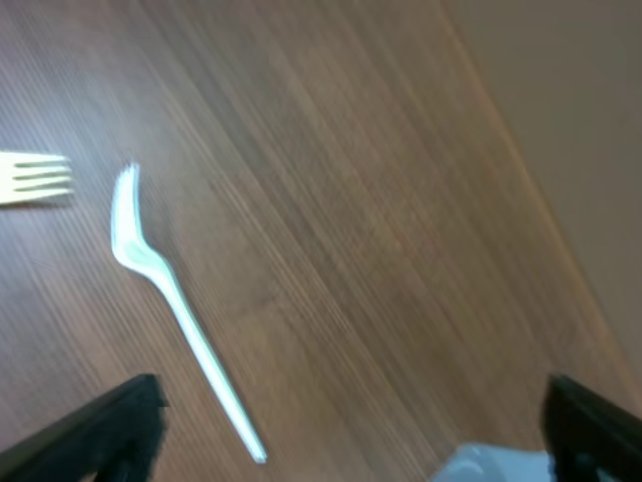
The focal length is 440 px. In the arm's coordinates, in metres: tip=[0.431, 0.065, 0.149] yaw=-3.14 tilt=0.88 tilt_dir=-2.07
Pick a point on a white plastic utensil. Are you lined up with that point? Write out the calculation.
White plastic utensil: pixel (186, 323)
Where the gripper would land if lowered straight down: (199, 380)
Offset right in the image ≈ -0.010 m
Offset up in the image ≈ 0.028 m
Image right, in the arm's axes = (cos(yaw), sin(yaw)) = (cos(-3.14), sin(-3.14)) = (-1.000, -0.002)
Image up, in the arm's axes = (-sin(yaw), cos(yaw)) = (0.002, -1.000)
Move = offset right × image right + offset up × image up = -0.010 × (-1.000, -0.002) + 0.028 × (0.002, -1.000) = (0.010, -0.028) m
New position = tip + move = (0.431, 0.065) + (0.010, -0.028) = (0.441, 0.037) m
Distance to move = √(0.010² + (-0.028)²) = 0.030 m
Lined up (within 0.02 m)? 0.030 ≥ 0.02, so no
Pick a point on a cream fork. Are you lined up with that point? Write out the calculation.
Cream fork: pixel (0, 177)
Where the gripper would land if lowered straight down: (199, 380)
Offset right in the image ≈ -0.101 m
Offset up in the image ≈ 0.090 m
Image right, in the arm's axes = (cos(yaw), sin(yaw)) = (cos(-3.14), sin(-3.14)) = (-1.000, -0.002)
Image up, in the arm's axes = (-sin(yaw), cos(yaw)) = (0.002, -1.000)
Move = offset right × image right + offset up × image up = -0.101 × (-1.000, -0.002) + 0.090 × (0.002, -1.000) = (0.101, -0.090) m
New position = tip + move = (0.431, 0.065) + (0.101, -0.090) = (0.532, -0.025) m
Distance to move = √(0.101² + (-0.090)²) = 0.135 m
Lined up (within 0.02 m)? 0.135 ≥ 0.02, so no
